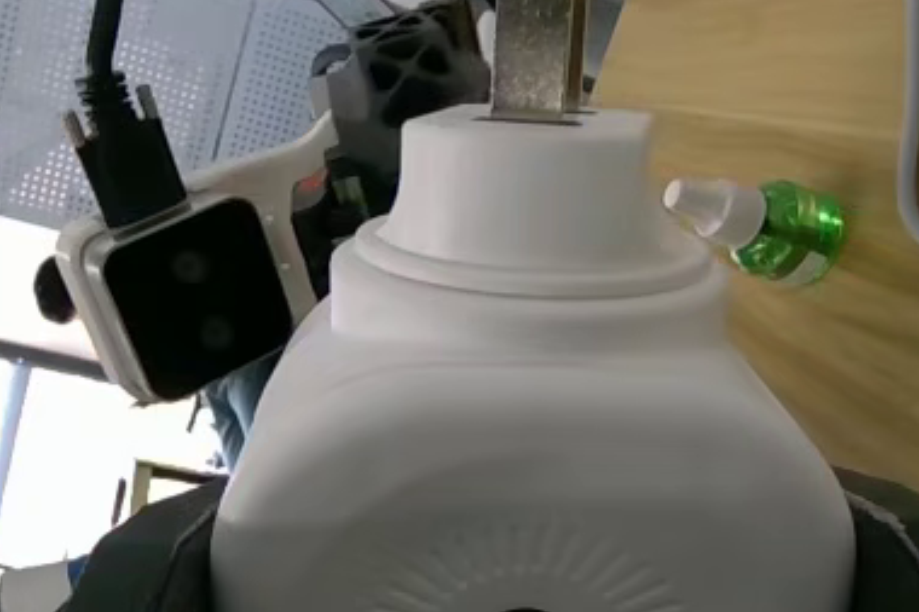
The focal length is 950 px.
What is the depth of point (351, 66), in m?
0.239
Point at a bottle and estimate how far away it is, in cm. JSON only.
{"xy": [779, 231], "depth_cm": 41.2}
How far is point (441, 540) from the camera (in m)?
0.078
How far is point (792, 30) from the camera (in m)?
0.477
